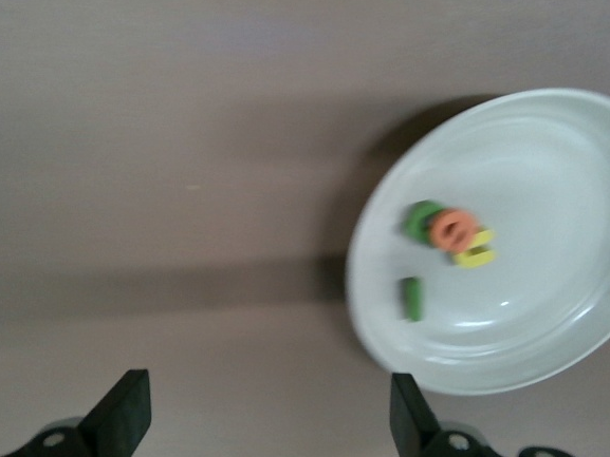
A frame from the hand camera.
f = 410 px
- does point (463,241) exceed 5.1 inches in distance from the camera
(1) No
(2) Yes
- 2
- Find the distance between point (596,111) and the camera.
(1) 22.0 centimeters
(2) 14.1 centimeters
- 1
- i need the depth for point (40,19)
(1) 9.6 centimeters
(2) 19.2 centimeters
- 2
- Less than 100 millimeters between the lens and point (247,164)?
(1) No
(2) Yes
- 1
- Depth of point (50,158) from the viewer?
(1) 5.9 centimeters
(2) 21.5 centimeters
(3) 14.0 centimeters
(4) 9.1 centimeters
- 2
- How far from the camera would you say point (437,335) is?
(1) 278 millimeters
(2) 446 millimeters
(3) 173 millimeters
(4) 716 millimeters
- 1
